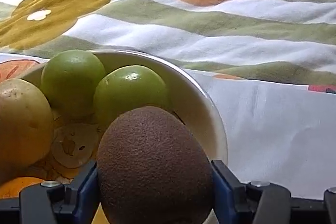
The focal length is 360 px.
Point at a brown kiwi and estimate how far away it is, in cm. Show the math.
Pixel: (155, 175)
Edge pixels: (99, 182), (212, 169)
Apparent size = sqrt((212 - 99)^2 + (182 - 169)^2) = 114 px
Real size ≈ 4.0 cm
Depth = focal length * real size / apparent size = 360 * 4.0 / 114 = 12.6 cm
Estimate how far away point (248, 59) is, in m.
0.565
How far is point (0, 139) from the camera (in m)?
0.211
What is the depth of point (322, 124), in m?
0.251
